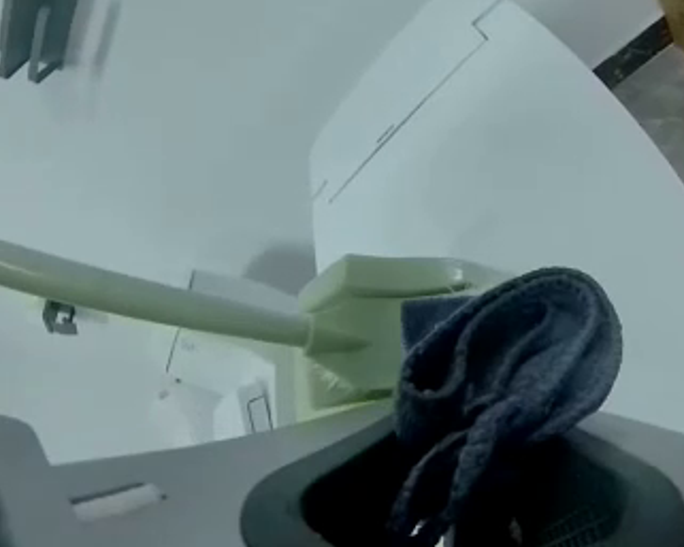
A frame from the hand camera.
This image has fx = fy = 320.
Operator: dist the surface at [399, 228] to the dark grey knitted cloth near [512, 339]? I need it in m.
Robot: 0.254 metres
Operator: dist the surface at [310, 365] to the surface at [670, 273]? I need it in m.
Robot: 0.210 metres
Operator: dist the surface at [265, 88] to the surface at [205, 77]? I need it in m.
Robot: 0.120 metres
